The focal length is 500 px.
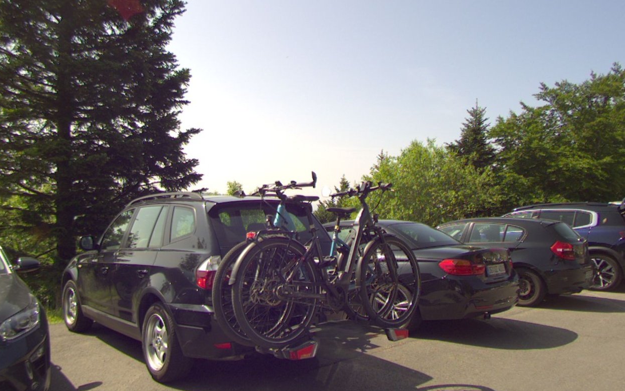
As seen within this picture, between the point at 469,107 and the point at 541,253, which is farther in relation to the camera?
the point at 469,107

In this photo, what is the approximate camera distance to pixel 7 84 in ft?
32.5

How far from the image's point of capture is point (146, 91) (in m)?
11.6

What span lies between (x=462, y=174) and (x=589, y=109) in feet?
30.3

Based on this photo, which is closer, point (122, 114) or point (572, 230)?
point (572, 230)

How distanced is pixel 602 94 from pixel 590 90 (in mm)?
842

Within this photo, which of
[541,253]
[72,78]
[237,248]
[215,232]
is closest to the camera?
[237,248]

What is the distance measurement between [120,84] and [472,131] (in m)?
24.7

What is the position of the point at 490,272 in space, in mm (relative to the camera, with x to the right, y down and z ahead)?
(2032, 856, 5993)

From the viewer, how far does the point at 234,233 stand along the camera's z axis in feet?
12.9

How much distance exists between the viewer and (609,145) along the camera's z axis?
103 feet

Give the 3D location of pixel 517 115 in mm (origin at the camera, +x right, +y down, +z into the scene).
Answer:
(11885, -4467, 30693)

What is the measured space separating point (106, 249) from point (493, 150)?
30.0 meters

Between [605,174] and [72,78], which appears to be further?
[605,174]

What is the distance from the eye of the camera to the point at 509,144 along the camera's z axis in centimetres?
3162

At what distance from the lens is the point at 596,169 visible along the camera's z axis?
28.4 meters

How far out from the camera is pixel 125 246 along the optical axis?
548 cm

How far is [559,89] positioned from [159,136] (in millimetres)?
25946

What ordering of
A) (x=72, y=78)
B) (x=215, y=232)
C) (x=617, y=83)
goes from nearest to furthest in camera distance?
(x=215, y=232) < (x=72, y=78) < (x=617, y=83)

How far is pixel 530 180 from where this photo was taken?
2997 centimetres

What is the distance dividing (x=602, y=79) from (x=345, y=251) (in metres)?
32.0

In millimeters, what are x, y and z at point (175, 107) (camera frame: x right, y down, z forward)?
(-3376, -2074, 11966)

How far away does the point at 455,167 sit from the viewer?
1078 inches
